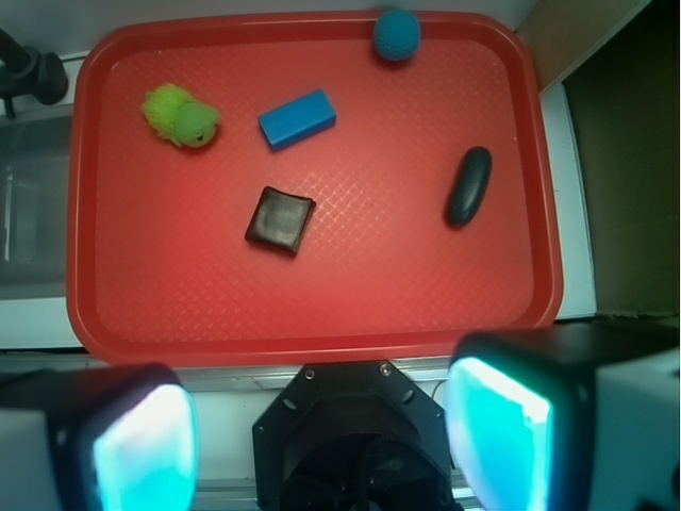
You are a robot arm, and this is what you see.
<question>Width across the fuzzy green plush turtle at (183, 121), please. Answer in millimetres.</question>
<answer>39 mm</answer>
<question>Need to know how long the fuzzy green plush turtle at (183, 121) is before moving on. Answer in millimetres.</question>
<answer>61 mm</answer>
